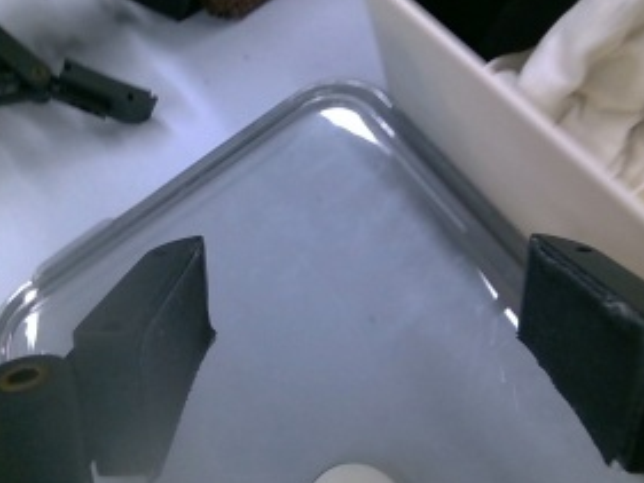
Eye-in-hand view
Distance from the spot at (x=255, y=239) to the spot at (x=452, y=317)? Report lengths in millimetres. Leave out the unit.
83
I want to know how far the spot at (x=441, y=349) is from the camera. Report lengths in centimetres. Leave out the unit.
17.4
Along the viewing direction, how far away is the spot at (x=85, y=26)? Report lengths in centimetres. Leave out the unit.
26.8
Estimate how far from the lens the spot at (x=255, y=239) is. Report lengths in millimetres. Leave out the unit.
203
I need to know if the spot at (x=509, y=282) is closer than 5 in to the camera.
No
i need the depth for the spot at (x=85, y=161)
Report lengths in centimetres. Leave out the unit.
23.7
